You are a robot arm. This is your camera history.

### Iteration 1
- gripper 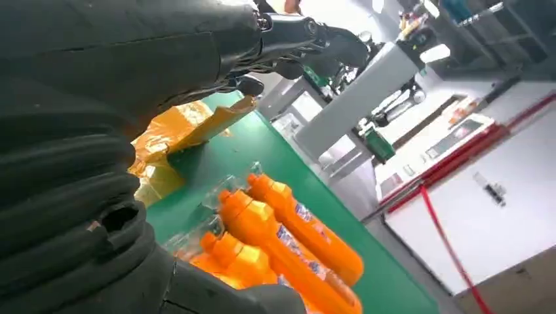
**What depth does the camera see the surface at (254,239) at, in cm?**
40.4 centimeters


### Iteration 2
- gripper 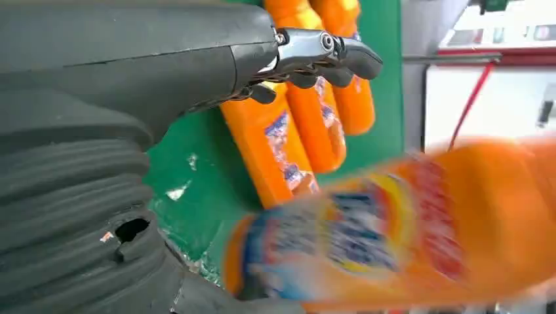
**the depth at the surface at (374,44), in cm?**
62.7 centimeters

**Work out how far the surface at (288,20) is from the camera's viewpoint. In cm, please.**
32.4 centimeters

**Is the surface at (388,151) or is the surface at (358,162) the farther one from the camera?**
the surface at (388,151)

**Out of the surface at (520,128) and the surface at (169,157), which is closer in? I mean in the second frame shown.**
the surface at (169,157)

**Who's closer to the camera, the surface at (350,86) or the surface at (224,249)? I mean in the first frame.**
the surface at (224,249)

